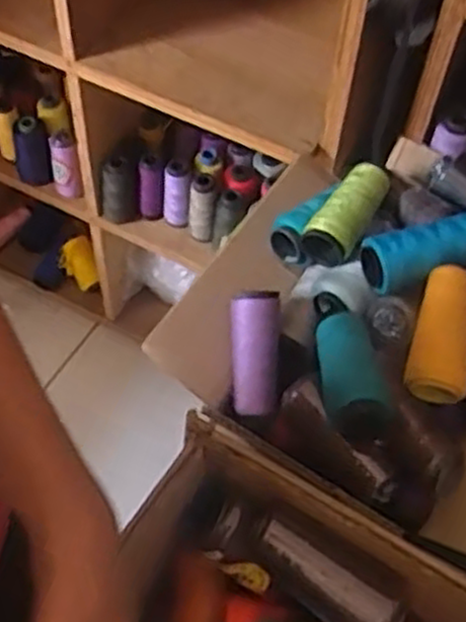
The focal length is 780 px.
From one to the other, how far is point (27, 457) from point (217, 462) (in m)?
0.244

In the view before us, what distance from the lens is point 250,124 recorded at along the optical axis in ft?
2.933

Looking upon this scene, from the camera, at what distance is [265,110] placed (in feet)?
2.912

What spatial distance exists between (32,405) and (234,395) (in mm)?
347

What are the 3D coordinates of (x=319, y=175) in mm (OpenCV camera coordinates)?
(91, -144, 804)

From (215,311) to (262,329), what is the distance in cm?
4.8

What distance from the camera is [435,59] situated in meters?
0.713

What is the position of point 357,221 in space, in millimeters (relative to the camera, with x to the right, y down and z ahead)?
(115, -85, 712)

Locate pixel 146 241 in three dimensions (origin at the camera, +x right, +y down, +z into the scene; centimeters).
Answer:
(-13.2, -11.0, 119.5)

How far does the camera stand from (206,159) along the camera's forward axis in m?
1.114

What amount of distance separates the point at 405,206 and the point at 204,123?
281mm

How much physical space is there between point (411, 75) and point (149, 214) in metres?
0.530

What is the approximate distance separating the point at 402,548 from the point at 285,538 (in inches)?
3.18

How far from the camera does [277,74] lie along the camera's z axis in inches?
38.35

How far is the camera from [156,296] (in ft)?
4.604

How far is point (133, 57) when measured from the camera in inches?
36.88

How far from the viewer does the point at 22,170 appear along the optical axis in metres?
1.218

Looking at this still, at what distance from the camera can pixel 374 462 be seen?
0.638 m
